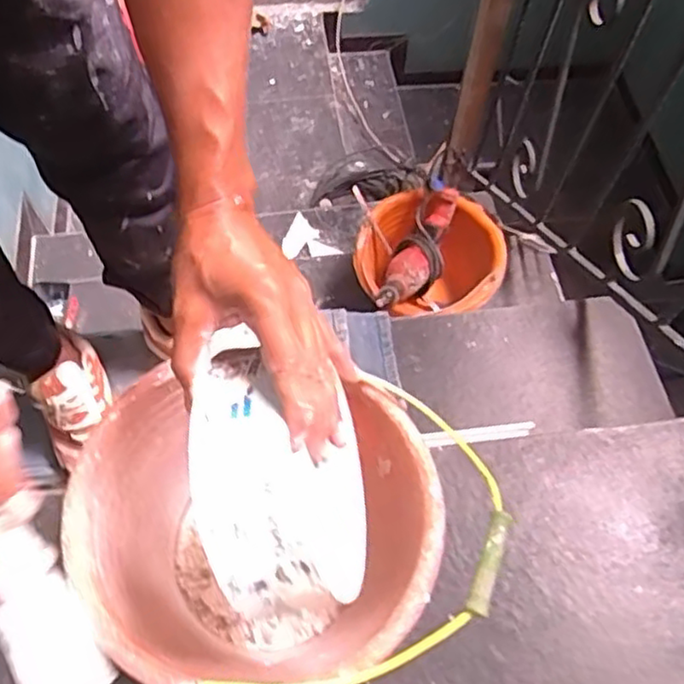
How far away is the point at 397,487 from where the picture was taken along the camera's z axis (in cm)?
60.8

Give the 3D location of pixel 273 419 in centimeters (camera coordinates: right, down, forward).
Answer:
(-4.1, 4.5, 40.9)

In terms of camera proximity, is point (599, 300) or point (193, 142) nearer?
point (193, 142)

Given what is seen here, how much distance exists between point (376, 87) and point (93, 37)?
2.308 meters

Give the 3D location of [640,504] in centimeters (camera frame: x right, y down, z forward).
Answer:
(31.0, 16.7, 74.9)

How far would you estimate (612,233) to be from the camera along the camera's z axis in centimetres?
99.0

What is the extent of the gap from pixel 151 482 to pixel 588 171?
78.8 cm

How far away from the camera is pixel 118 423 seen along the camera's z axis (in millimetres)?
580

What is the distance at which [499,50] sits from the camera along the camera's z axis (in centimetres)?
133.1

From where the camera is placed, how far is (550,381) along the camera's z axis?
3.377ft

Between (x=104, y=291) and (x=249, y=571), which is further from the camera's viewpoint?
(x=104, y=291)

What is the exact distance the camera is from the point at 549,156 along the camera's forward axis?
46.74 inches

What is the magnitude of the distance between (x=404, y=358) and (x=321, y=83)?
1.709 m

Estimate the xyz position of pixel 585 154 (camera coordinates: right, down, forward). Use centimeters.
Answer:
(37.5, -29.1, 105.1)

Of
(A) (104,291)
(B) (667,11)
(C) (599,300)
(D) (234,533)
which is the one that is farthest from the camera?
(A) (104,291)

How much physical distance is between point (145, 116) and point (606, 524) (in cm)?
62.3

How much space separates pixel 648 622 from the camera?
704 millimetres

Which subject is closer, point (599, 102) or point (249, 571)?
point (249, 571)

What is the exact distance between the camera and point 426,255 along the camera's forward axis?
1.160 meters

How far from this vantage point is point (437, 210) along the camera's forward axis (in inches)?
46.93

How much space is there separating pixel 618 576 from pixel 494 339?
417mm

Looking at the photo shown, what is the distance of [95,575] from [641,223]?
2.530 feet

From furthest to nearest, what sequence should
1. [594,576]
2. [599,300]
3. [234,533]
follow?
1. [599,300]
2. [594,576]
3. [234,533]
